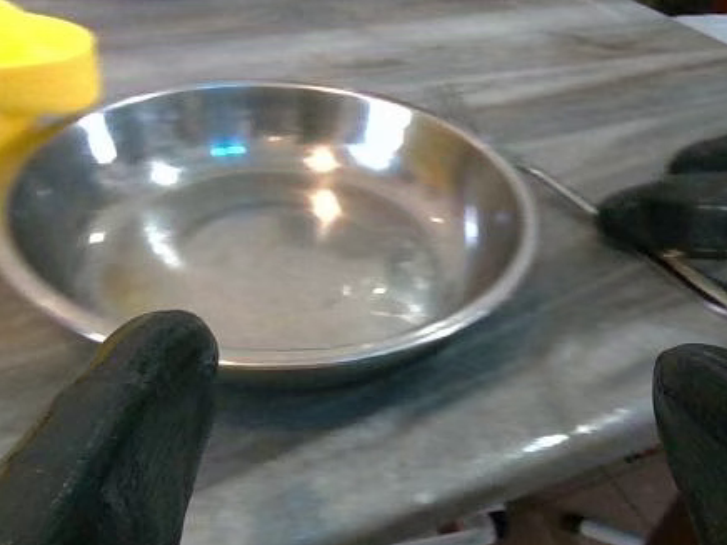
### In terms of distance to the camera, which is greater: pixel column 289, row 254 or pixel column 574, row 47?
Pixel column 574, row 47 lies farther out.

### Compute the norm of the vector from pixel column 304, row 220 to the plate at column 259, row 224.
Approximately 1.6 centimetres.

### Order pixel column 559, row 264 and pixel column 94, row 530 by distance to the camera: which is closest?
That would be pixel column 94, row 530.

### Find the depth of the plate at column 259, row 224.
Roughly 24.2 centimetres from the viewpoint.

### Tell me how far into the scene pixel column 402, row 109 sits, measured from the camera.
Its depth is about 26.0 centimetres.

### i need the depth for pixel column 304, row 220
Estimated at 24.5 centimetres.

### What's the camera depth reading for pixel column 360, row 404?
The camera is 18.2 centimetres from pixel column 360, row 404.

